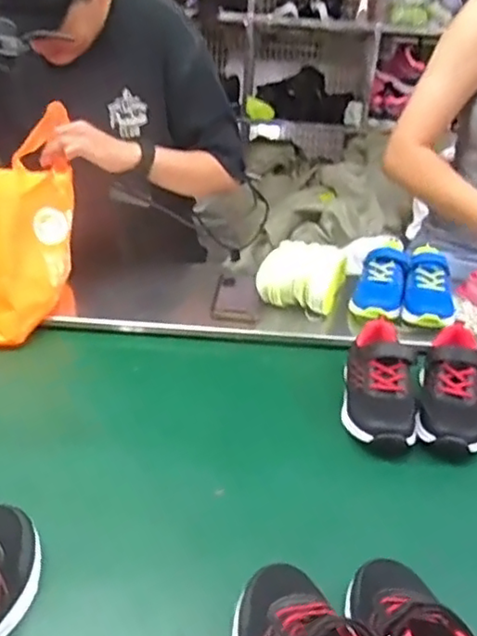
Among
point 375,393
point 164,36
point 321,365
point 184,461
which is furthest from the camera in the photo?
point 164,36

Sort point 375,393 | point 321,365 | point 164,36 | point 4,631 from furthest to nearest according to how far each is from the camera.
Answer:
1. point 164,36
2. point 321,365
3. point 375,393
4. point 4,631

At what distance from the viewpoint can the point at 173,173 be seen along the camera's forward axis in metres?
1.031

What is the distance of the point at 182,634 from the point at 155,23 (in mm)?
870

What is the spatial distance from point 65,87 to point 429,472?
800mm

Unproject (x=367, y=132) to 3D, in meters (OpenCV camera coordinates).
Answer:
(0.508, -0.722, 2.562)

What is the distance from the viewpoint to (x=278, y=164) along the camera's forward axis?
2901mm

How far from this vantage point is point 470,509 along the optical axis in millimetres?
721

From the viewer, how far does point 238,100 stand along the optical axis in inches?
111.04

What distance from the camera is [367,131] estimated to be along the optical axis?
2.561 m

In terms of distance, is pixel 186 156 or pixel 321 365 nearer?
pixel 321 365

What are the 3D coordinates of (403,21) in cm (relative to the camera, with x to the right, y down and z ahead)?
(63.4, -113.2, 255.7)

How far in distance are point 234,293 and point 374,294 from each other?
0.218 m

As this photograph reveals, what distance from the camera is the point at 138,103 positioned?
1046 mm

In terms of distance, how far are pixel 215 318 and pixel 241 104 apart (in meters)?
2.066

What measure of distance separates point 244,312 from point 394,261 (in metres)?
0.252

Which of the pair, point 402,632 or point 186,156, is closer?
point 402,632

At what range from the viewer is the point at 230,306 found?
3.218 feet

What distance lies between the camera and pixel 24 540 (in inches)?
21.31

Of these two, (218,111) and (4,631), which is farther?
(218,111)

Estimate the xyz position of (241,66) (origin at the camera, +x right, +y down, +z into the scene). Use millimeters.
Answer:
(11, -1047, 2752)

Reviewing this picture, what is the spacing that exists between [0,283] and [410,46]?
2229mm

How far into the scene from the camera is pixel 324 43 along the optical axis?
105.91 inches
